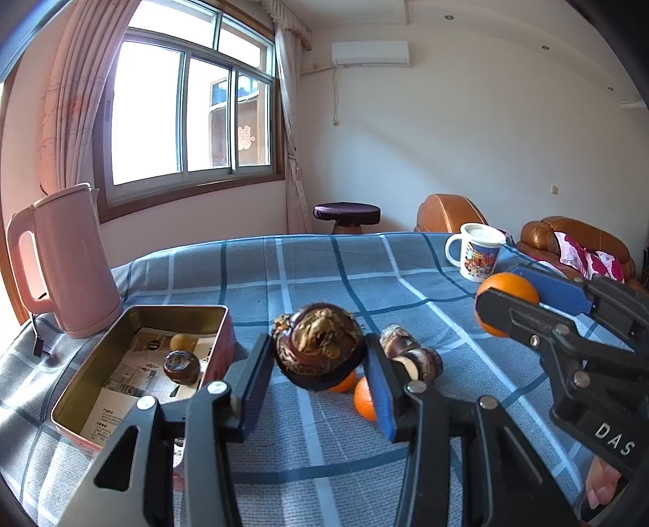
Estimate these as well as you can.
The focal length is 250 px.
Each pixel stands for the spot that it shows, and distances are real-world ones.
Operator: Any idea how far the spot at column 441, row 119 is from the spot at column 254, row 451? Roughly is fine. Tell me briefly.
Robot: Roughly 269 centimeters in a straight line.
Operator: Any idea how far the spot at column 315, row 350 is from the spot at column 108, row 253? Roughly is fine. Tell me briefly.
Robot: Roughly 119 centimeters in a straight line.
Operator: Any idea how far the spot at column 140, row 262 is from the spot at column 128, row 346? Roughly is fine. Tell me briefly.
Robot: Roughly 22 centimeters in a straight line.
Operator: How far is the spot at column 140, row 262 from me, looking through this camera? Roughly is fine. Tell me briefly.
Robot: About 40 centimeters from the camera.
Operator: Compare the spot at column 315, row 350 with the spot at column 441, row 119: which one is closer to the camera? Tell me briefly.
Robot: Should be the spot at column 315, row 350.
